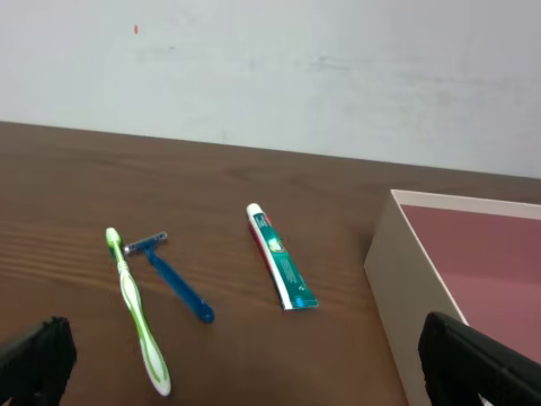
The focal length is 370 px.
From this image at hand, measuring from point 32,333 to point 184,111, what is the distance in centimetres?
54.9

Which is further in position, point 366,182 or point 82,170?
point 366,182

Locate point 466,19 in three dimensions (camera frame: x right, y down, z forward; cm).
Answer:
(26.4, -24.9, 51.9)

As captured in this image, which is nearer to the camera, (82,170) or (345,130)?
(82,170)

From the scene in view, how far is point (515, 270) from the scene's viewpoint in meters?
0.390

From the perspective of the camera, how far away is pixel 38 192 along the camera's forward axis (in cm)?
42.5

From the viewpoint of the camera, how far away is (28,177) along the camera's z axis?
0.452 m

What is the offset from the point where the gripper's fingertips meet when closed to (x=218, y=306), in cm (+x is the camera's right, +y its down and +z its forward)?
(-3.7, 5.6, 22.0)

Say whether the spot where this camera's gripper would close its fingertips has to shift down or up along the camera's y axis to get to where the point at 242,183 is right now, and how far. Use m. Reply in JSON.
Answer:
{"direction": "up", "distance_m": 0.061}

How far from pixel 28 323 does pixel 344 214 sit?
355 mm

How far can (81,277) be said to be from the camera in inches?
12.52

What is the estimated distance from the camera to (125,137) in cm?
59.6

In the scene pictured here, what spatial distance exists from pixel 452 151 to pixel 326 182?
0.236 meters

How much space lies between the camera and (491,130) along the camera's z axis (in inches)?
23.79

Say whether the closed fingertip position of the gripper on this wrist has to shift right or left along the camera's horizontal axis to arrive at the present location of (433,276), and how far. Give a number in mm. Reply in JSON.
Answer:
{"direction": "right", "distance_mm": 112}

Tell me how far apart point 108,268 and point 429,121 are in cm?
51.6

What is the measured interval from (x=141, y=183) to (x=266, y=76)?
0.249 m

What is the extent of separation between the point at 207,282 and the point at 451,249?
0.791ft

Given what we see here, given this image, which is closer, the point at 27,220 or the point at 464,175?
the point at 27,220

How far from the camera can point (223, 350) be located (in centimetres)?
27.8

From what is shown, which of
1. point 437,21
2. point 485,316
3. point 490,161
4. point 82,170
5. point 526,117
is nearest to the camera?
point 485,316

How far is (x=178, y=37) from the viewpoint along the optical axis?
0.527m

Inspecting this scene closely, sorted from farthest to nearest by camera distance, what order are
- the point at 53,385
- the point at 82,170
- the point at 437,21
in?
1. the point at 437,21
2. the point at 82,170
3. the point at 53,385

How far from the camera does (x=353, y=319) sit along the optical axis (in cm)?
32.3

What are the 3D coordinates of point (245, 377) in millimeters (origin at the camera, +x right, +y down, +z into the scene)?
(-19, 125, 262)

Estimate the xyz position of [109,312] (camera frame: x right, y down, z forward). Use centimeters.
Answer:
(-13.3, 9.1, 29.1)

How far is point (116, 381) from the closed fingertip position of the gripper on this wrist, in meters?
0.198
